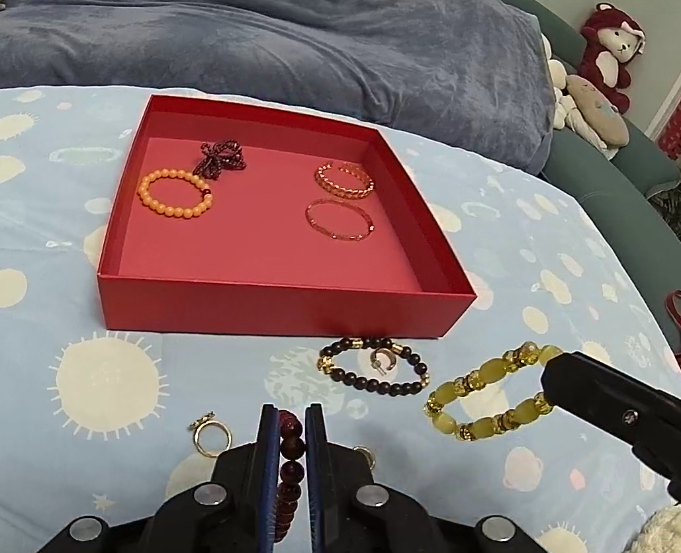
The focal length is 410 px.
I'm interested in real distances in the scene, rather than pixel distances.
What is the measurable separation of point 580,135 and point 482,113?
0.865 metres

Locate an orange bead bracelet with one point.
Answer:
[175,194]

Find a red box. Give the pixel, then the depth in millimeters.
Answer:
[283, 308], 233 millimeters

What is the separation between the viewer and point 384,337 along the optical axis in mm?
284

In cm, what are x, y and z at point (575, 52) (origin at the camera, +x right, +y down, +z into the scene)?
(125.5, -117.9, 163.3)

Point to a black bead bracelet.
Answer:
(373,366)

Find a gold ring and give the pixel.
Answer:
[210,436]

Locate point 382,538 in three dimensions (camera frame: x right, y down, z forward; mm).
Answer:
(9, 50, 66)

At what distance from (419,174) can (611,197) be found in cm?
95.8

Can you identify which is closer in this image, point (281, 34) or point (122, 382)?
point (122, 382)

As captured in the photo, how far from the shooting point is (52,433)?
15.9 cm

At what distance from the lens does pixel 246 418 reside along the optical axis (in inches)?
8.30

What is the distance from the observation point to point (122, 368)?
20.1 cm

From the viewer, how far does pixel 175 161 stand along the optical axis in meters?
0.344

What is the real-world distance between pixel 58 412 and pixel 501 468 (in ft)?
0.915

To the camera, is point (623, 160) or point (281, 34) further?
point (623, 160)

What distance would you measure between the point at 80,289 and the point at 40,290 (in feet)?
0.094

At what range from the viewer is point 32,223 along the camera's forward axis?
0.242m

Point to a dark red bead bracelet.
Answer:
(292,462)

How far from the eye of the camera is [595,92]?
153.5 cm

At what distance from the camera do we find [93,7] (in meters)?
0.824

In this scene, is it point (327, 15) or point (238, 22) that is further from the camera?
point (327, 15)
